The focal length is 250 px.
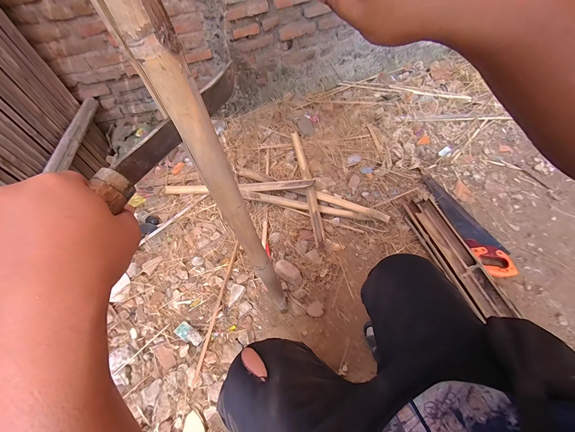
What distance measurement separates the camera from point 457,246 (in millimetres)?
888

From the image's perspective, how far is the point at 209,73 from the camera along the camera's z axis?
1.428 metres

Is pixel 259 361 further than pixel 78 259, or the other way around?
pixel 259 361

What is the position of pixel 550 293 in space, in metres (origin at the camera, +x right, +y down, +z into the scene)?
(0.925, 0.271, 0.863)

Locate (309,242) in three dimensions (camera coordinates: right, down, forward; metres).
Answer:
(0.090, 0.109, 0.999)

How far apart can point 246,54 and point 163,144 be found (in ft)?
4.799

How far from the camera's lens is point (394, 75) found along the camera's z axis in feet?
5.594

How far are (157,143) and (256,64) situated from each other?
4.896ft

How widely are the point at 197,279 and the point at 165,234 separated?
0.290 meters

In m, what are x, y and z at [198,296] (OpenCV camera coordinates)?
(-0.336, 0.303, 0.930)

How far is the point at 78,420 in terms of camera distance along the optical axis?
121 millimetres

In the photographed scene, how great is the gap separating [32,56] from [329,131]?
142.4 centimetres

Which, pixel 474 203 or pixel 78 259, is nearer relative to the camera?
pixel 78 259

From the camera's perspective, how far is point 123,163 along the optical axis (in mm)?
218

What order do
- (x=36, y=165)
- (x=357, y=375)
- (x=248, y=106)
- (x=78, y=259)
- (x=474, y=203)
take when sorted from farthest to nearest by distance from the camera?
1. (x=248, y=106)
2. (x=474, y=203)
3. (x=36, y=165)
4. (x=357, y=375)
5. (x=78, y=259)

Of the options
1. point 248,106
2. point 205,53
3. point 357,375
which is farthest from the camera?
point 248,106

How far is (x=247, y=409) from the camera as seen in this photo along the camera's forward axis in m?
0.406

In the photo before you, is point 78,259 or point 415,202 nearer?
point 78,259

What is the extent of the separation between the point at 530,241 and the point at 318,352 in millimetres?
963

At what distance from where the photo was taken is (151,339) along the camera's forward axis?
0.853m

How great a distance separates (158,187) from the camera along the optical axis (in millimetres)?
1296

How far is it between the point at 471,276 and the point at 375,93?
1226mm

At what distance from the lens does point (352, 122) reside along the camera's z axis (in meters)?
1.390
